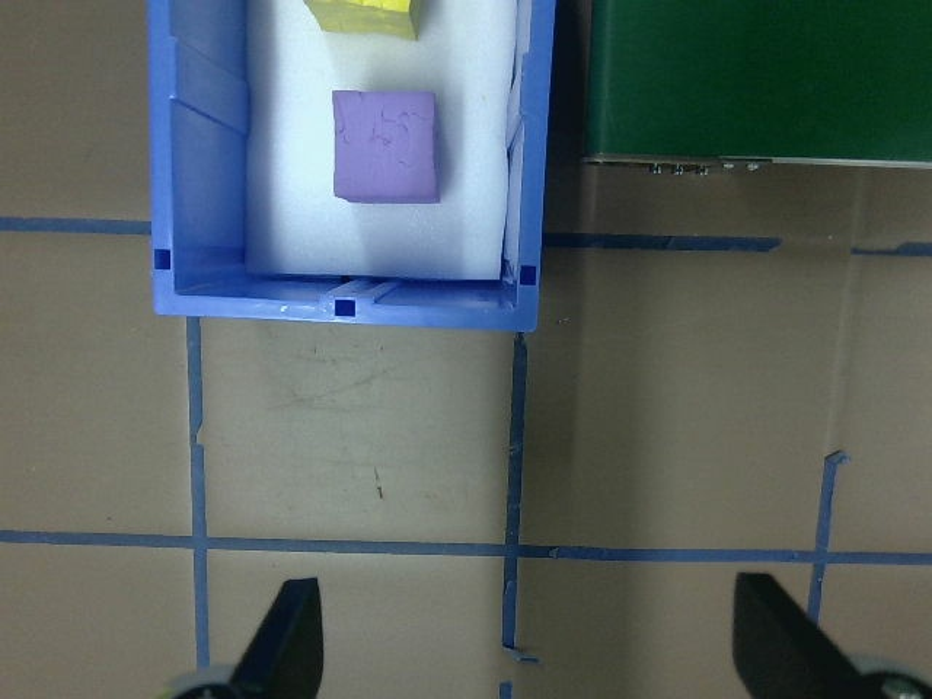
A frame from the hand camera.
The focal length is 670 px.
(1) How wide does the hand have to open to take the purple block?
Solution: 6cm
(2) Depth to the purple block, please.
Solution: 38cm
